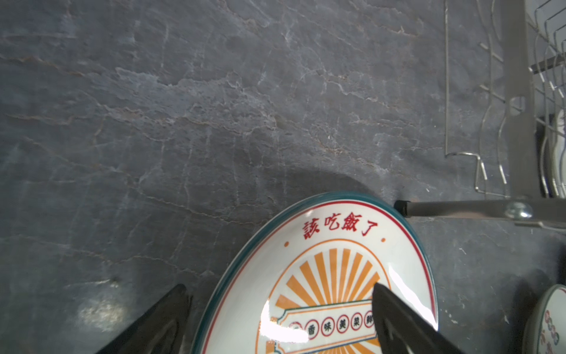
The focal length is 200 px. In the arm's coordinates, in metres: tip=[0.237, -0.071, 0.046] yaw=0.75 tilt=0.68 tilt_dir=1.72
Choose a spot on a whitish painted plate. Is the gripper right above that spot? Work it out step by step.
Whitish painted plate: pixel (289, 303)
Spot straight below the gripper: (262, 275)
Error right in the image ≈ 0.023 m
Error up in the image ≈ -0.023 m
Image right, in the arm's axes = (cos(yaw), sin(yaw)) = (cos(0.75), sin(0.75)) = (0.732, 0.682)
Image up, in the arm's axes = (-sin(yaw), cos(yaw)) = (-0.682, 0.732)
Move = error right × image right + error up × image up = 0.023 × (0.732, 0.682) + (-0.023) × (-0.682, 0.732) = (0.033, -0.001) m
New position = tip + move = (0.237, -0.071) + (0.033, -0.001) = (0.270, -0.072) m
Length of the move = √(0.033² + (-0.001)²) = 0.033 m
Lined up (within 0.02 m)? 0.033 ≥ 0.02, so no
